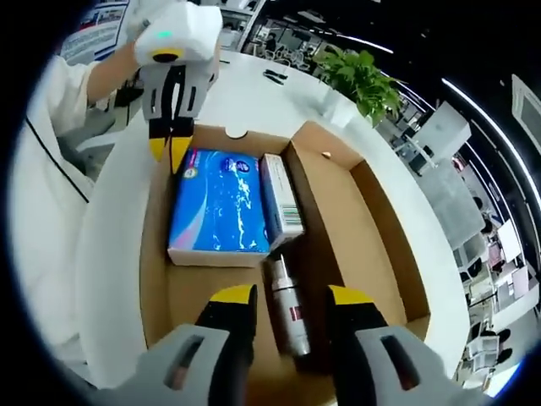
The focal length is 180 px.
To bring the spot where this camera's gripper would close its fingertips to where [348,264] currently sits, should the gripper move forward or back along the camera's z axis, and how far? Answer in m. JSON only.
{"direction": "forward", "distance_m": 0.030}

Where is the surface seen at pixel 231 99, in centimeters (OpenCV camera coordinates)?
(-15.8, -31.1, 43.5)

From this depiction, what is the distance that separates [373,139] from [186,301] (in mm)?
985

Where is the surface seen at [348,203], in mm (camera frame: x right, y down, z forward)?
(88, -4, 237)

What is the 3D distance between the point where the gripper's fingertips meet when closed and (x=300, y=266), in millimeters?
60

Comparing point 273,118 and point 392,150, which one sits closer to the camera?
point 273,118

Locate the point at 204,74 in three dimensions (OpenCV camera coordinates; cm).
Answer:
(-8.2, -13.4, 13.0)

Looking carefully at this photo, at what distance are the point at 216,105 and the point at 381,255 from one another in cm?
48.8

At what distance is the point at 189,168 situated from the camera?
176mm

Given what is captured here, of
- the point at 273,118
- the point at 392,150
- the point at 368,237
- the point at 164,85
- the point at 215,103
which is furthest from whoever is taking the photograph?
the point at 392,150

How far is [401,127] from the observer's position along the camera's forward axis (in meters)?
4.115

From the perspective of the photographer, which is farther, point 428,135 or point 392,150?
point 428,135

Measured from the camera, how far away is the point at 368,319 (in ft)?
0.217

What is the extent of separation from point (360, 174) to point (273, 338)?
0.296 m

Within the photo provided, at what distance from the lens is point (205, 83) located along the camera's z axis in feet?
0.449

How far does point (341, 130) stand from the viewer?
63.7cm

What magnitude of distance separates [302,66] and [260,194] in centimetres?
538.1

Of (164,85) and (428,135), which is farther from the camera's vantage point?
(428,135)

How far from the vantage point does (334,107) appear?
0.593 meters

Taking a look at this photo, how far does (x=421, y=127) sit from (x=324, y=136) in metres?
5.430

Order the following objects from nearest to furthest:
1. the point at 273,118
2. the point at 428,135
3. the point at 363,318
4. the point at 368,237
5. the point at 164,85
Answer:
1. the point at 363,318
2. the point at 164,85
3. the point at 368,237
4. the point at 273,118
5. the point at 428,135

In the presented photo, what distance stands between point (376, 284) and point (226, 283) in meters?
0.173

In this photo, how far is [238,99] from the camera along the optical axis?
452mm

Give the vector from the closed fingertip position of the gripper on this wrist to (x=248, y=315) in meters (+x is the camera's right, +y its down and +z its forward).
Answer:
(-0.028, -0.004, -0.057)

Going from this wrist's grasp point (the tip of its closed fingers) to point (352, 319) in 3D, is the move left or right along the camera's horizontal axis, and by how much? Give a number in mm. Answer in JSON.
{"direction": "right", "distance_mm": 20}

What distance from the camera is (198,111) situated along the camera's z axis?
0.149 metres

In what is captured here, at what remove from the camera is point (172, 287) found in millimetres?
148
